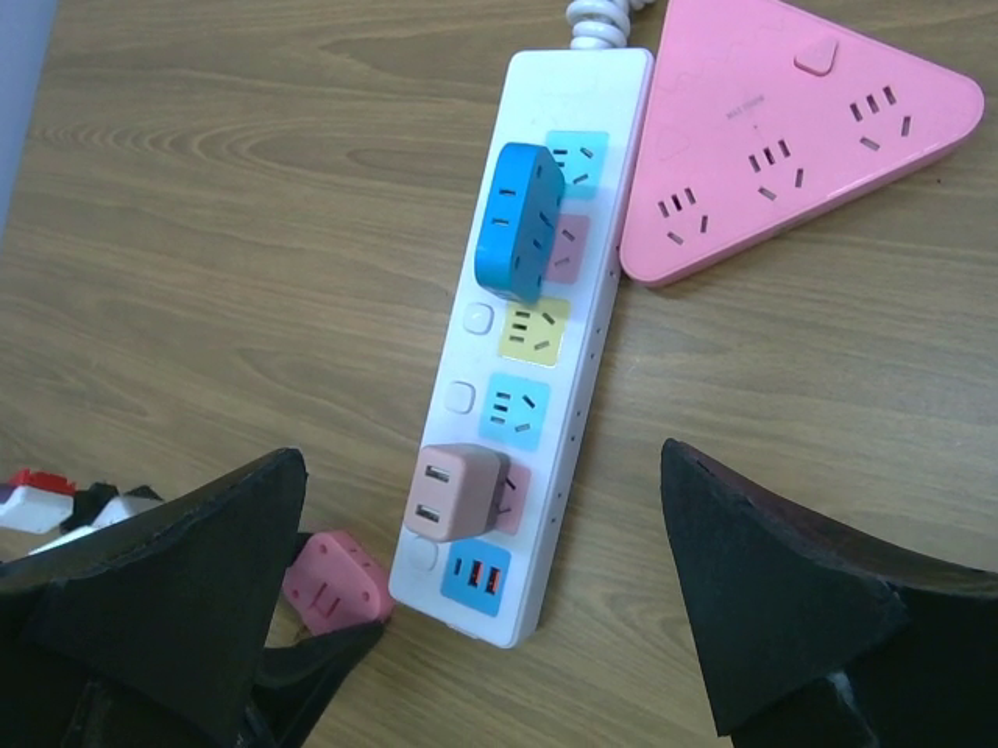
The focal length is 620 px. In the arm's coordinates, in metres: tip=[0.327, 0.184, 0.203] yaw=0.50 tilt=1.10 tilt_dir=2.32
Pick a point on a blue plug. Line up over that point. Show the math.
Blue plug: pixel (527, 183)
Where the gripper would land: (649, 470)
Error right in the picture ≈ -0.021 m
Error up in the picture ≈ 0.113 m
Picture right, in the arm's axes = (cos(yaw), sin(yaw)) = (cos(0.50), sin(0.50)) = (0.878, 0.479)
Picture up, in the arm's axes = (-sin(yaw), cos(yaw)) = (-0.479, 0.878)
Move = error right * picture right + error up * picture up = -0.021 * (0.878, 0.479) + 0.113 * (-0.479, 0.878) = (-0.073, 0.089) m
Target = tip + move = (0.327, 0.184) + (-0.073, 0.089) = (0.254, 0.273) m
Distance to move = sqrt((-0.073)^2 + 0.089^2) = 0.115 m
Lined up before moving (within 0.02 m)? 0.115 >= 0.02, so no
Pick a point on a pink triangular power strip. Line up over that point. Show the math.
Pink triangular power strip: pixel (785, 116)
Where the gripper would land: (649, 470)
Error right in the picture ≈ 0.075 m
Error up in the picture ≈ 0.143 m
Picture right, in the arm's axes = (cos(yaw), sin(yaw)) = (cos(0.50), sin(0.50)) = (0.878, 0.479)
Picture up, in the arm's axes = (-sin(yaw), cos(yaw)) = (-0.479, 0.878)
Move = error right * picture right + error up * picture up = 0.075 * (0.878, 0.479) + 0.143 * (-0.479, 0.878) = (-0.003, 0.161) m
Target = tip + move = (0.327, 0.184) + (-0.003, 0.161) = (0.324, 0.345) m
Distance to move = sqrt((-0.003)^2 + 0.161^2) = 0.161 m
Lined up before moving (within 0.02 m)? 0.161 >= 0.02, so no
